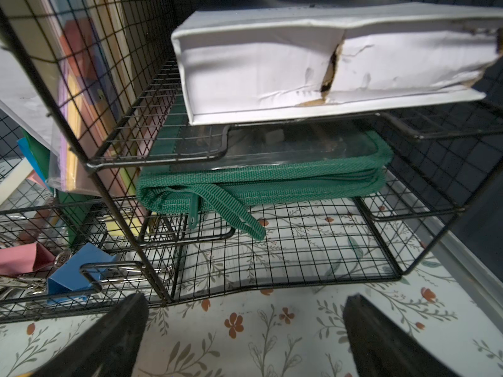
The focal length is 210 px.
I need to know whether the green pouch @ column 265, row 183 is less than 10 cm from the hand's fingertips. Yes
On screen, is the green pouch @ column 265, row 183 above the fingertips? Yes
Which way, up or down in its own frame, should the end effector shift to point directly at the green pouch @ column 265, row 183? Up
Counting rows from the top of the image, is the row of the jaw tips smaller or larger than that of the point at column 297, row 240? Larger
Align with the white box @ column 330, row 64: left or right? Right
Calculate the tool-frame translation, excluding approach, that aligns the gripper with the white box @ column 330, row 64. 4.4 cm to the right and 9.1 cm up
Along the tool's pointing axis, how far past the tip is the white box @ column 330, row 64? 6.7 cm
